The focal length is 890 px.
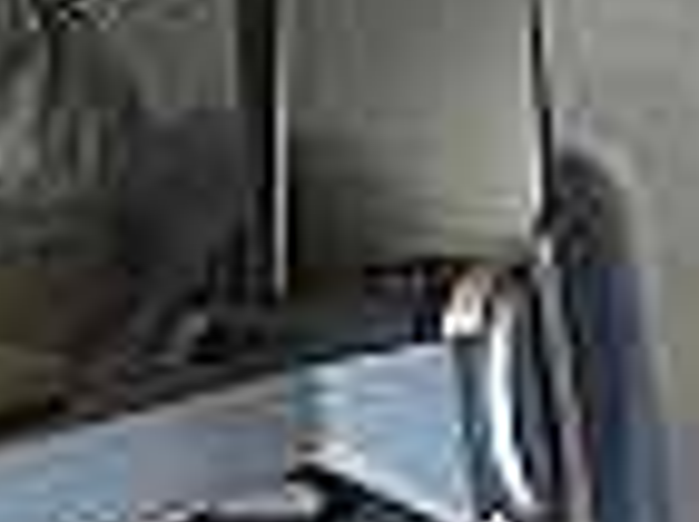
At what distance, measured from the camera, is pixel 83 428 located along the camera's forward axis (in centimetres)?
21.5

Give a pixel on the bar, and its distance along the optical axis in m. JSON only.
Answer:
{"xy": [152, 467], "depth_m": 0.229}

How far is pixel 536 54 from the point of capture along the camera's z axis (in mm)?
463

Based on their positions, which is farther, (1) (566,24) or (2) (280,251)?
(2) (280,251)

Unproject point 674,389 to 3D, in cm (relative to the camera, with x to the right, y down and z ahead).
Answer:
(14.4, 5.7, 38.0)

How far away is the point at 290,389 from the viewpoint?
28.5 centimetres

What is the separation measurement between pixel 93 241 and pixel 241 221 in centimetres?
18.0

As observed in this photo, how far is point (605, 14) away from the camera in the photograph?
1.361ft

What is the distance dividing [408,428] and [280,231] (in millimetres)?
244

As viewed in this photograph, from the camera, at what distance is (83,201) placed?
34.8 centimetres

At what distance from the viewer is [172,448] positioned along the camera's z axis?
23.4 cm

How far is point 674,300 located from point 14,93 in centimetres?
27.6

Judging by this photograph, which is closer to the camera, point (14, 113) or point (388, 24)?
point (14, 113)

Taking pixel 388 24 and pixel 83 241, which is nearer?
pixel 83 241

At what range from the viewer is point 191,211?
1.796ft

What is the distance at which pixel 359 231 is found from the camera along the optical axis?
0.52 meters

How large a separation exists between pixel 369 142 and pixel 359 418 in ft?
0.81

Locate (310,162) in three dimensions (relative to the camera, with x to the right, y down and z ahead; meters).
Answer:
(-0.022, -0.060, 0.547)
